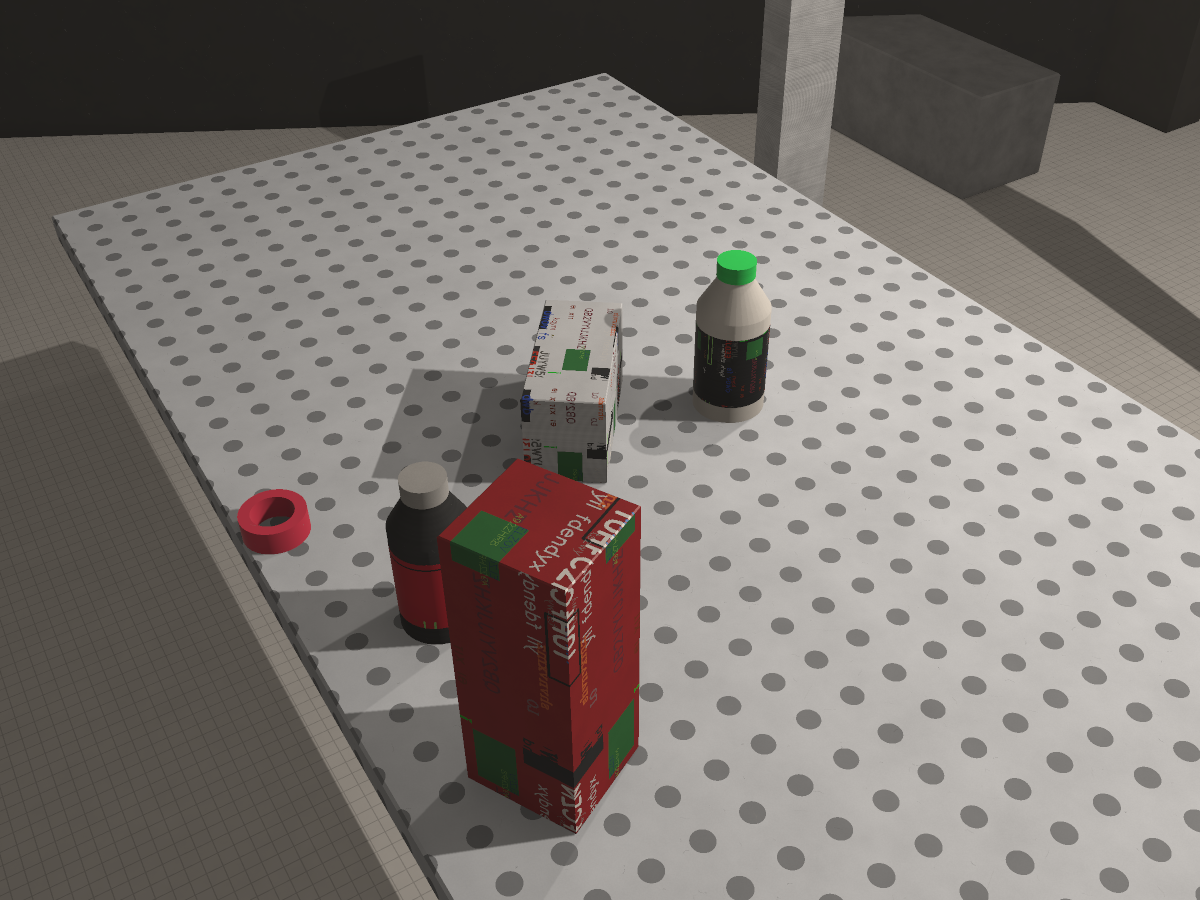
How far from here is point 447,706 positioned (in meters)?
0.777

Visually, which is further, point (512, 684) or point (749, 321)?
point (749, 321)

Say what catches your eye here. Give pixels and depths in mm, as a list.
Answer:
- box [545,638]: 611 mm

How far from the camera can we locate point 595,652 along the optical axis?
0.639 m

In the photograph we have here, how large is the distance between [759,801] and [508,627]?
204 mm

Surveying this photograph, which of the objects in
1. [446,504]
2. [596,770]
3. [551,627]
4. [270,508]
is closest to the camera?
[551,627]

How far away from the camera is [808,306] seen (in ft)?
3.700

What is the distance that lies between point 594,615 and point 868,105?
264.6 cm

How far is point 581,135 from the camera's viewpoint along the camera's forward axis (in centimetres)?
141.1

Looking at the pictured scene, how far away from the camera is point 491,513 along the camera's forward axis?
62.4cm

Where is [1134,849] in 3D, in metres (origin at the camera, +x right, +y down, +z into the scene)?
(0.297, 0.222, 0.692)

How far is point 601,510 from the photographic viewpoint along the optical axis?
62.5cm

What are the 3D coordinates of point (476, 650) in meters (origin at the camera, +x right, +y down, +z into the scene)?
(-0.065, 0.105, 0.651)

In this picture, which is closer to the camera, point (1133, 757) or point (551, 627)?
point (551, 627)

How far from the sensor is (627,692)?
2.300 feet

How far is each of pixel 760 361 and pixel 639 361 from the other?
0.432 ft

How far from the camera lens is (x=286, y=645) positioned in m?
1.827

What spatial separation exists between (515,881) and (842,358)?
55.6 cm
